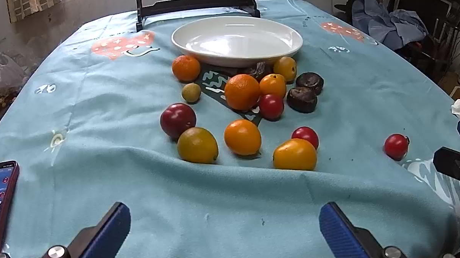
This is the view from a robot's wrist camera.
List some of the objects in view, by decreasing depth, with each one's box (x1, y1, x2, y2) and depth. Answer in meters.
1. white oval plate: [172, 16, 303, 67], 0.460 m
2. orange fruit: [172, 55, 200, 82], 0.340 m
3. yellow fruit: [273, 57, 297, 83], 0.335 m
4. dark brown fruit: [296, 72, 324, 95], 0.322 m
5. yellow fruit: [181, 83, 201, 103], 0.303 m
6. orange fruit: [259, 74, 286, 98], 0.290 m
7. dark brown fruit: [287, 87, 317, 113], 0.287 m
8. orange fruit: [224, 74, 260, 111], 0.276 m
9. red cherry tomato: [259, 94, 284, 120], 0.274 m
10. red cherry tomato: [291, 127, 319, 149], 0.234 m
11. orange fruit: [224, 119, 261, 156], 0.228 m
12. red cherry tomato: [383, 133, 410, 161], 0.222 m
13. yellow fruit: [177, 127, 218, 163], 0.214 m
14. yellow fruit: [273, 139, 317, 171], 0.205 m

